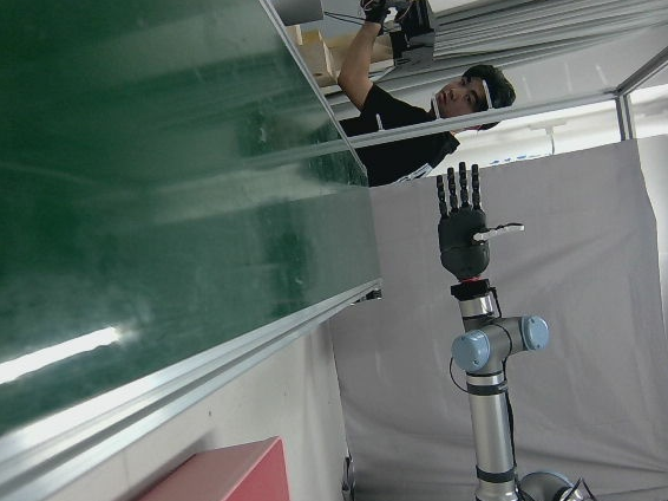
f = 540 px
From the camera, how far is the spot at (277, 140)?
427mm

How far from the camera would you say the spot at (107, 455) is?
150mm

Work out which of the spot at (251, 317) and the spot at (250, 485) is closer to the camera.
the spot at (251, 317)

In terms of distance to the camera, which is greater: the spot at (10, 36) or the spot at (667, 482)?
the spot at (667, 482)

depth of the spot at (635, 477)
1520mm

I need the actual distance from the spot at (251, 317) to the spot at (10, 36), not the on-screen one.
188mm

